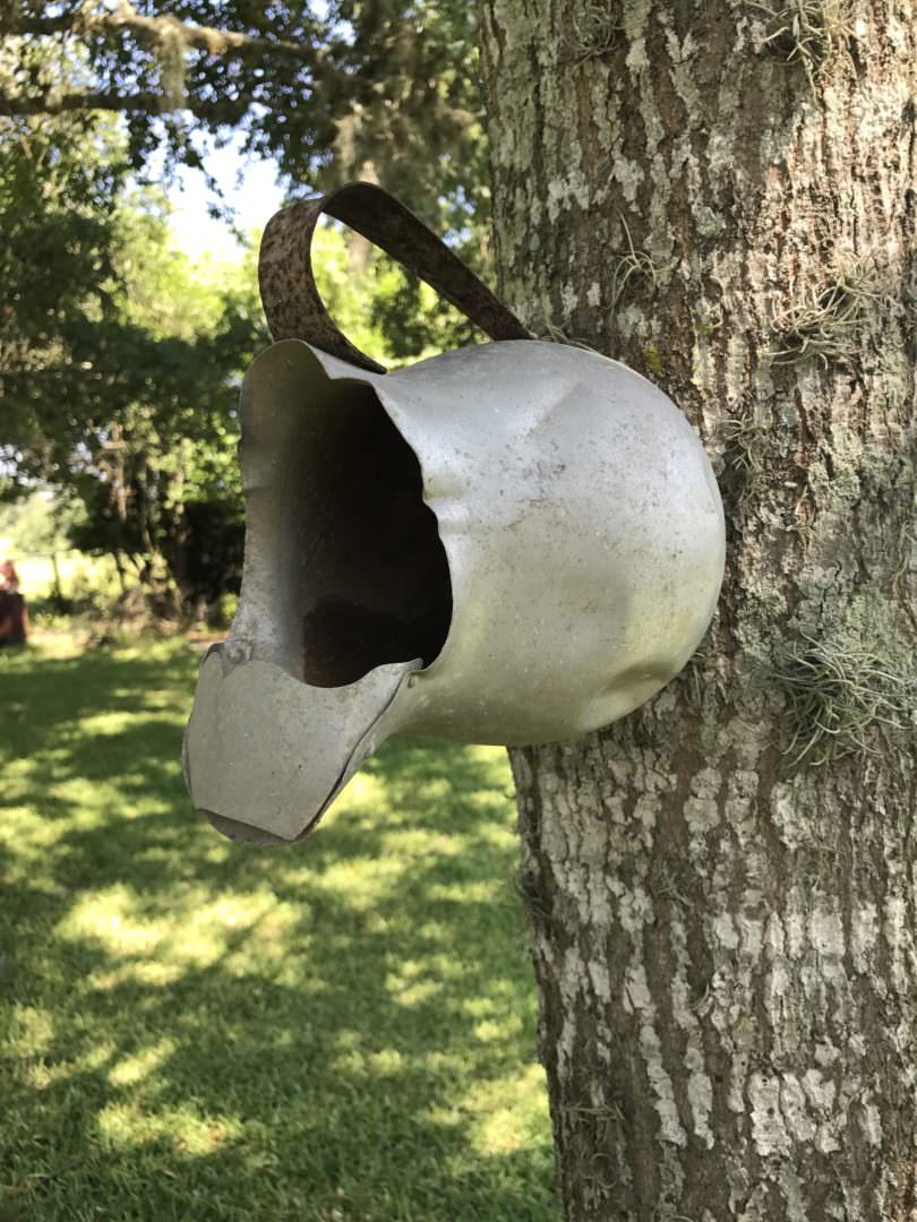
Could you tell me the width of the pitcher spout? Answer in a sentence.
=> To grasp the pitcher spout, the gripper must open about 8.9 cm.
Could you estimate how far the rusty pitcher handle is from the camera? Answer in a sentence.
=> The camera is separated from the rusty pitcher handle by 67.6 cm.
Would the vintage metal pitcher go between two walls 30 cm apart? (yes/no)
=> Yes.
